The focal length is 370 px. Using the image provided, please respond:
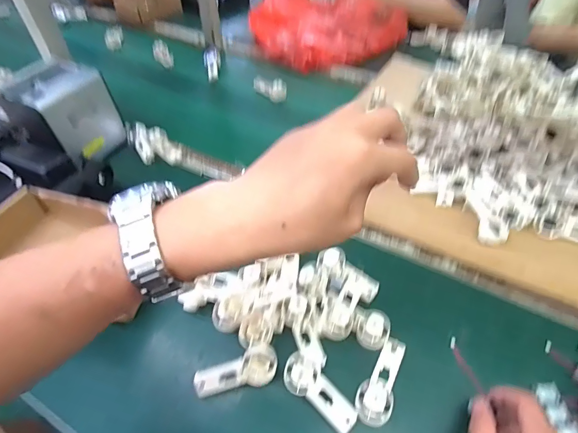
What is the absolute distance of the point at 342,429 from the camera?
1.270 feet

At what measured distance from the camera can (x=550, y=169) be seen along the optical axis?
0.592 meters

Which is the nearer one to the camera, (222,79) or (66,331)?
(66,331)

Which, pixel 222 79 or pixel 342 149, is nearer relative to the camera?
pixel 342 149

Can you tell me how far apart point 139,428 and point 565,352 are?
517 mm

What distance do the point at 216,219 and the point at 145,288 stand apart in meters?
0.058

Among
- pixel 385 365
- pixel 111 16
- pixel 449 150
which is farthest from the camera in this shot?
pixel 111 16

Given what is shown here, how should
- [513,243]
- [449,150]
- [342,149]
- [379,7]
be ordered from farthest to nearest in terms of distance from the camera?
[379,7]
[449,150]
[513,243]
[342,149]

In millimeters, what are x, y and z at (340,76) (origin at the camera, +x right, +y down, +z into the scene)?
(132, -355, 930)

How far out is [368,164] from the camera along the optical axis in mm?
231

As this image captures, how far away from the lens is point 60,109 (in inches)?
24.72

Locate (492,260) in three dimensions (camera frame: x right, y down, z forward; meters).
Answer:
(0.289, 0.062, 0.512)

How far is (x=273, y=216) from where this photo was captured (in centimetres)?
22.2

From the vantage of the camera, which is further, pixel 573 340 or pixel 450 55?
pixel 450 55

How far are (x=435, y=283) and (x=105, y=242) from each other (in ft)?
1.431

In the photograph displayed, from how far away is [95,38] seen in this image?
1312mm

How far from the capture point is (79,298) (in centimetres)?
22.2

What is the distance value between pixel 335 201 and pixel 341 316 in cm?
26.6

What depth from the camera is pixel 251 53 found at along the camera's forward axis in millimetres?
1062

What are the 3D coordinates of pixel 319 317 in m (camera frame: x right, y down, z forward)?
(0.041, 0.131, 0.477)

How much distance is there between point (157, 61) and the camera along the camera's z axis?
1.058 m

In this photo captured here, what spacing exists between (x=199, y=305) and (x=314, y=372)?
0.173 meters

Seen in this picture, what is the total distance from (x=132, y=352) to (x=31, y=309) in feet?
0.978
